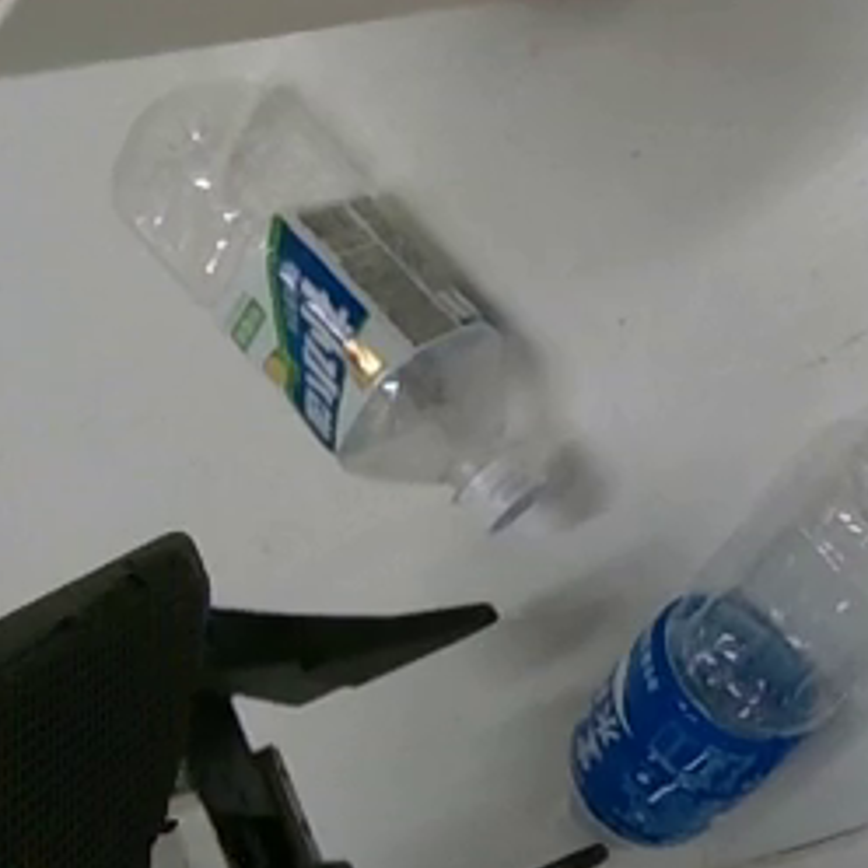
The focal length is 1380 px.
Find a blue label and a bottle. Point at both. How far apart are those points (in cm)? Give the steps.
Blue label: at (663, 764), depth: about 45.3 cm
Bottle: at (323, 281), depth: about 47.5 cm
Difference in the image plane: about 20.0 cm
Depth difference = 47.5 - 45.3 = 2.2 cm
Total distance = sqrt(difference in the image plane^2 + depth difference^2) = sqrt(20.0^2 + 2.2^2) = 20.1 cm
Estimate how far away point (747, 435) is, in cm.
47.9
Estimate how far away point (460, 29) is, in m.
0.492
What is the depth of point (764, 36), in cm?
43.6
